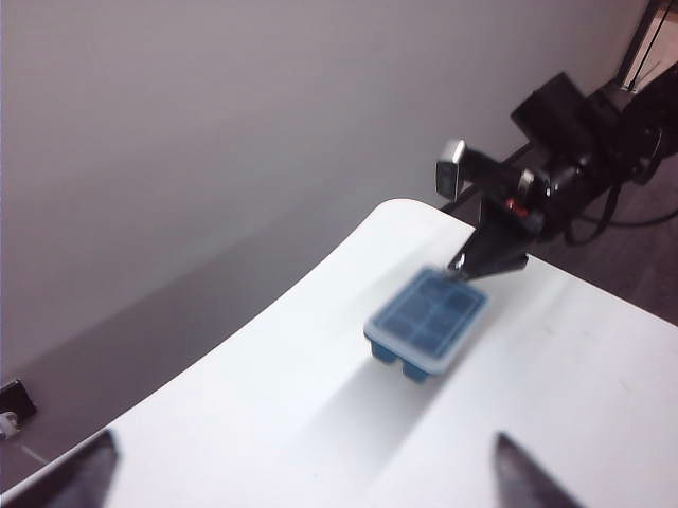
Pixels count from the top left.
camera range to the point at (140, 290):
85.6cm
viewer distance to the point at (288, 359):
46.0cm
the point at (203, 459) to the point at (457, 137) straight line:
142.0cm
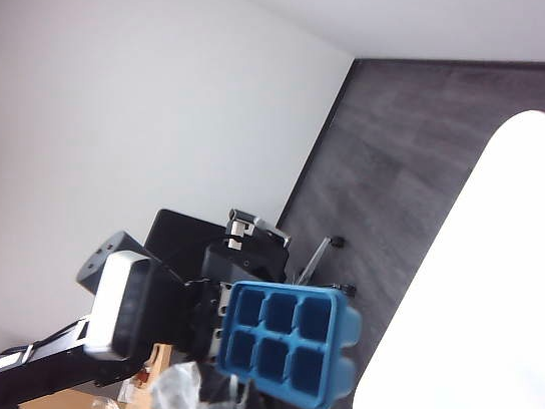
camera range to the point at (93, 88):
308.1cm
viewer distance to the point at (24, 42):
288.7cm
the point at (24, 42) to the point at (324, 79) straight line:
201.3cm
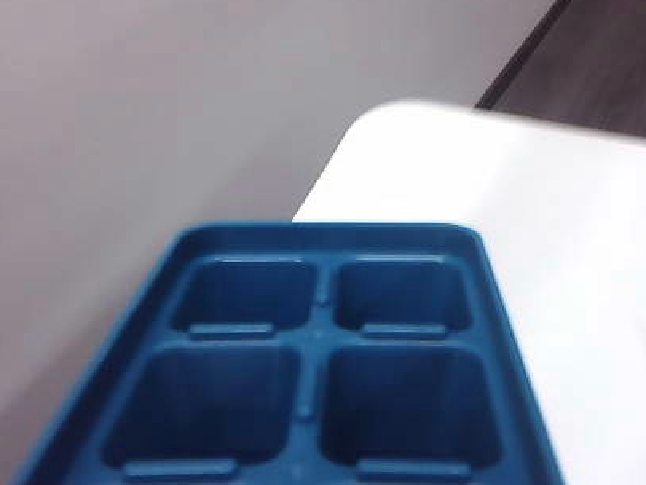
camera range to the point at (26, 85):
74.3cm
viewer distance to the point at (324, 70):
115.9cm
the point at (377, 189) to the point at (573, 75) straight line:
143.4cm
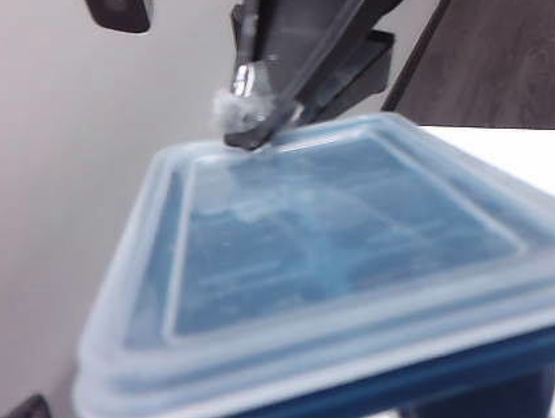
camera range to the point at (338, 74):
18.8cm
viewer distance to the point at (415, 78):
184.6cm
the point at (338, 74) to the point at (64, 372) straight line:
81.4cm
